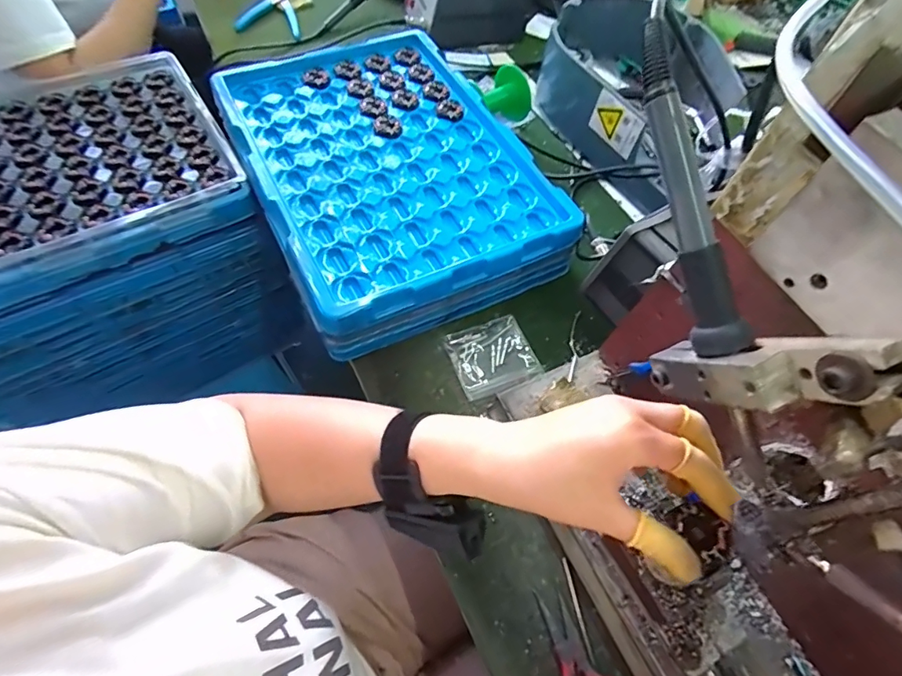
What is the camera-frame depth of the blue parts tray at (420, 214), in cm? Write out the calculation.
Edge pixels: (330, 46), (453, 321)
Physical size parallel to the image plane ≈ 33.2 cm
Size in pixels = sqrt((453 - 330)^2 + (321 - 46)^2) = 301 px
Focal length ≈ 470 px
Depth = focal length * physical size / size in pixels = 470 * 33.2 / 301 = 51.8 cm
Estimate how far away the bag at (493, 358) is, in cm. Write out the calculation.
Edge pixels: (454, 372), (527, 339)
Physical size parallel to the image plane ≈ 7.7 cm
Size in pixels = sqrt((527 - 454)^2 + (372 - 339)^2) = 80 px
Depth = focal length * physical size / size in pixels = 470 * 7.7 / 80 = 45.2 cm
